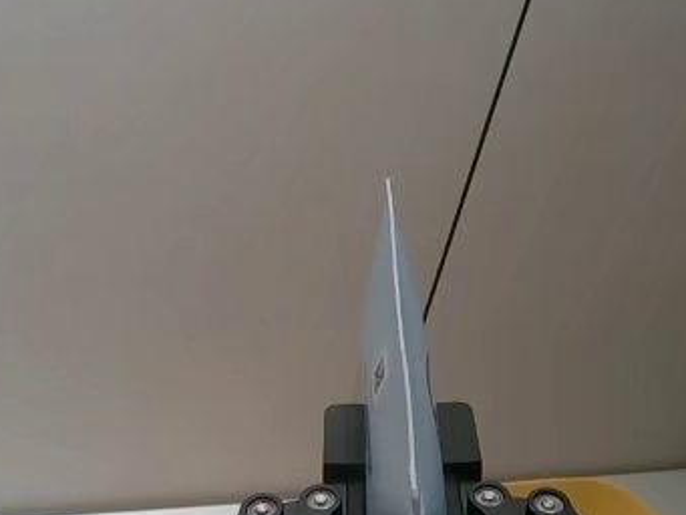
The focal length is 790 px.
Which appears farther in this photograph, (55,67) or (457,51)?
(457,51)

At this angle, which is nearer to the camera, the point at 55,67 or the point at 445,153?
the point at 55,67

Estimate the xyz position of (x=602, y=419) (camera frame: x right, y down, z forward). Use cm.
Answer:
(25.2, 15.7, 75.0)

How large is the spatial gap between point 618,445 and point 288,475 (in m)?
0.359

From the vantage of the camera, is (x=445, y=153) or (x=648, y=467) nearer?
(x=445, y=153)

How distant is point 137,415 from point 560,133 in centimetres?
35.8

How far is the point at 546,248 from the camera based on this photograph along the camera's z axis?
24.50 inches

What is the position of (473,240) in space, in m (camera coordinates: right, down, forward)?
(0.098, -0.012, 0.593)

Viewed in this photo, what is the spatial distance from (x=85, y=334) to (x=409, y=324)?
378mm

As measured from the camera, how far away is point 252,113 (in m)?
0.482

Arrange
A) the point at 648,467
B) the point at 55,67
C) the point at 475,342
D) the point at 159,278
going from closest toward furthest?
the point at 55,67
the point at 159,278
the point at 475,342
the point at 648,467

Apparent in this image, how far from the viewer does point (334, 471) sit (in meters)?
0.158

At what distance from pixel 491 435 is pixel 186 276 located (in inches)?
13.41

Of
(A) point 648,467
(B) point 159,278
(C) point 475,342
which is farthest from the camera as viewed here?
(A) point 648,467

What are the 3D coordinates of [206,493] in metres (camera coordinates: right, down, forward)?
(-0.105, 0.181, 0.596)

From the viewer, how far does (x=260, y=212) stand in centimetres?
51.0

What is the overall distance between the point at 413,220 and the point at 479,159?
0.062 metres

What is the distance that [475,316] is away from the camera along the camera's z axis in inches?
24.81

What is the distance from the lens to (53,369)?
1.623 feet

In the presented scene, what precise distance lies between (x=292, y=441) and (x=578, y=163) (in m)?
0.303

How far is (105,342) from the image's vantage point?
503 mm

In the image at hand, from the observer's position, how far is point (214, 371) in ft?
1.800

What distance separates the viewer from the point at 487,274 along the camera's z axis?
61.4 cm
